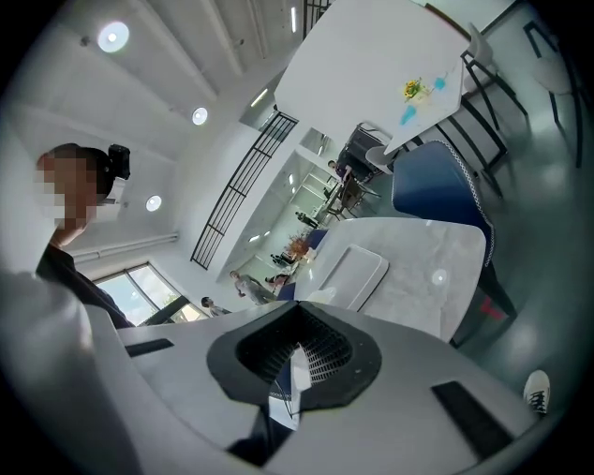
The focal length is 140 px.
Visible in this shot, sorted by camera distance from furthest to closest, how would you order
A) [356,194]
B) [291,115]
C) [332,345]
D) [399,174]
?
[291,115], [356,194], [399,174], [332,345]

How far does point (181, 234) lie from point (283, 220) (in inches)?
151.80

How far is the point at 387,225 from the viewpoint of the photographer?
45.0cm

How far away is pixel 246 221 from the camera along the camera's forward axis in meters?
4.268

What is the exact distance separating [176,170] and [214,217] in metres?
2.114

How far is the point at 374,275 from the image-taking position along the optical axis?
0.344 m

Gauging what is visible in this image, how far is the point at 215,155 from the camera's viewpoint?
373.4 centimetres

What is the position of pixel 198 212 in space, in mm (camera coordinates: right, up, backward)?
(-3251, 809, -4070)

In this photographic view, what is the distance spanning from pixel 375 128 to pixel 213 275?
6.208 m

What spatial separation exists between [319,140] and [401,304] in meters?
5.384

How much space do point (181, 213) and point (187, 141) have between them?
2.399m

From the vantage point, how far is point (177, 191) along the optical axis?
377.3cm

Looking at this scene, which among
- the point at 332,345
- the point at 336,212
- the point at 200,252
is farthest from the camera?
the point at 200,252

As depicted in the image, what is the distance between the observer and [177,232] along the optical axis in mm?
4163

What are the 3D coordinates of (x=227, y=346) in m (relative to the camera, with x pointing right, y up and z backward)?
(-0.033, -0.052, -0.054)

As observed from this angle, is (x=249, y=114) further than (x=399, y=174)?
Yes

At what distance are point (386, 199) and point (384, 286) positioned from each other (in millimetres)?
2275

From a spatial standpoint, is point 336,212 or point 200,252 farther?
point 200,252

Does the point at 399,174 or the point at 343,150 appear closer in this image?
the point at 399,174

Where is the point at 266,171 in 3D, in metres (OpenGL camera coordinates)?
(-0.919, 1.968, -3.961)

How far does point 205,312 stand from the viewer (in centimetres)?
326.9

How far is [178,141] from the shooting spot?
3.175 m

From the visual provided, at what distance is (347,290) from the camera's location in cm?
44.3
